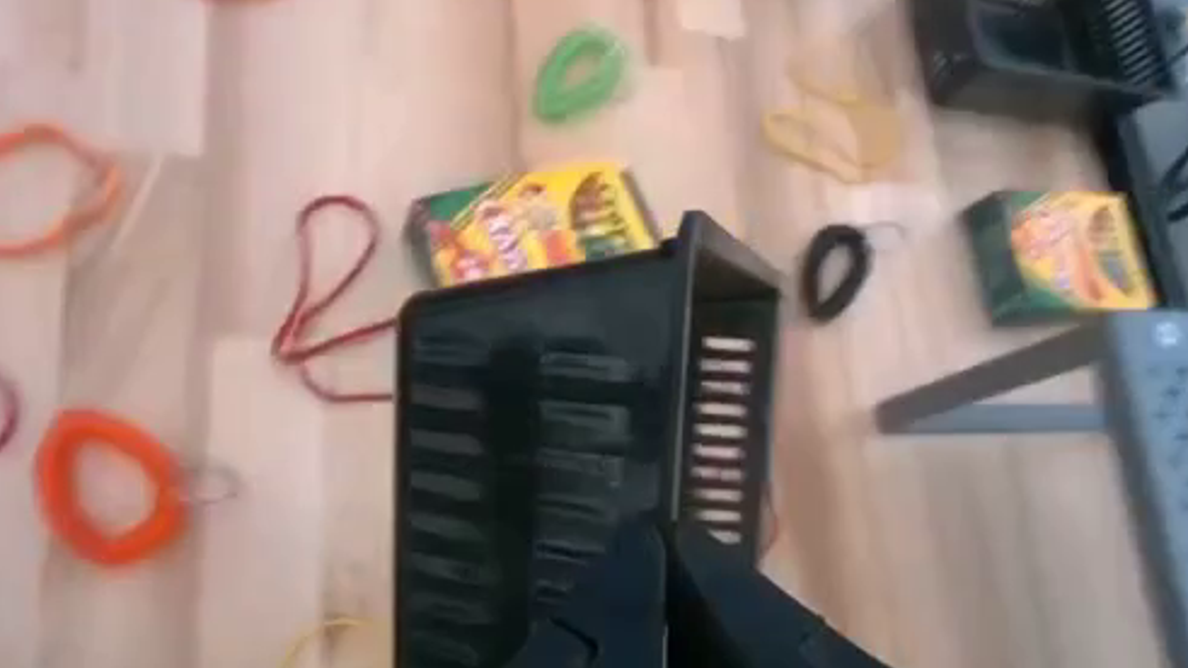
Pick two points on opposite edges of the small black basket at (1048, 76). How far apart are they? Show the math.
True size ~ 15.1 cm
Opposite edges: (918, 49), (1162, 49)
Apparent size = 1162 - 918 = 244 px
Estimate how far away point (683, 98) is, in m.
0.41
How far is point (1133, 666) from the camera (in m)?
0.41
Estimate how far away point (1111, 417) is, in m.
0.27
